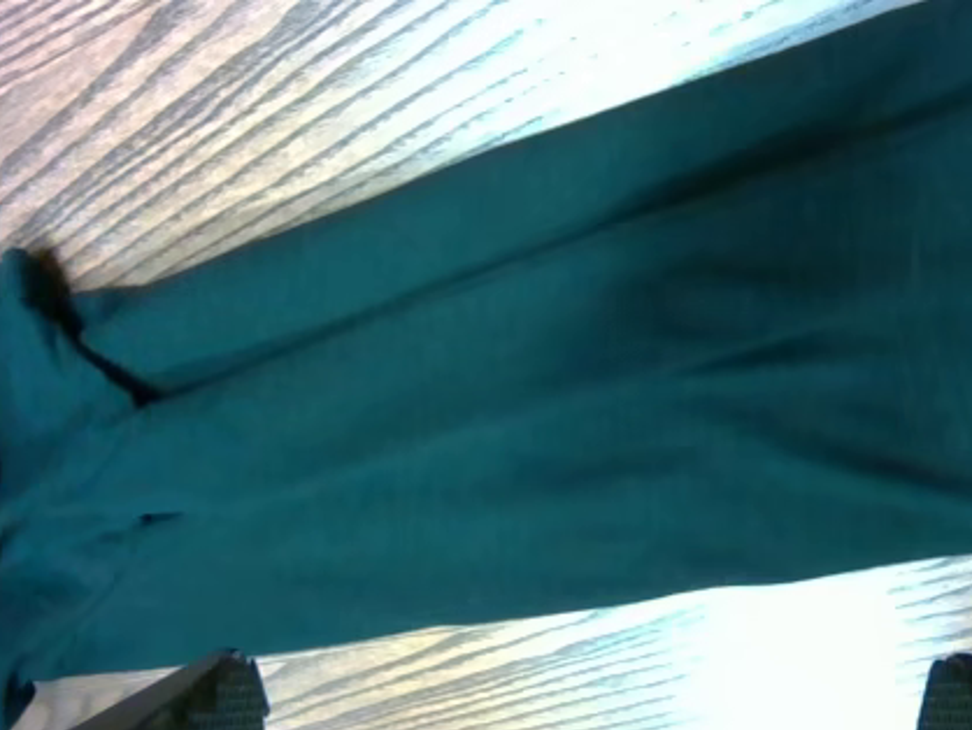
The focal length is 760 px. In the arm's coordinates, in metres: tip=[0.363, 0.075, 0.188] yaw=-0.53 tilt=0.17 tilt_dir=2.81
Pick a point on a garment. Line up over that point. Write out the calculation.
Garment: pixel (715, 347)
Where the gripper would land: (685, 274)
Offset right in the image ≈ 0.012 m
Offset up in the image ≈ -0.027 m
Image right, in the arm's axes = (cos(yaw), sin(yaw)) = (cos(-0.53), sin(-0.53)) = (0.863, -0.506)
Image up, in the arm's axes = (-sin(yaw), cos(yaw)) = (0.506, 0.863)
Move = offset right × image right + offset up × image up = 0.012 × (0.863, -0.506) + (-0.027) × (0.506, 0.863) = (-0.003, -0.029) m
Target = tip + move = (0.363, 0.075) + (-0.003, -0.029) = (0.360, 0.046) m
Distance to move = √((-0.003)² + (-0.029)²) = 0.029 m
Lined up already (within 0.02 m)? 0.029 ≥ 0.02, so no
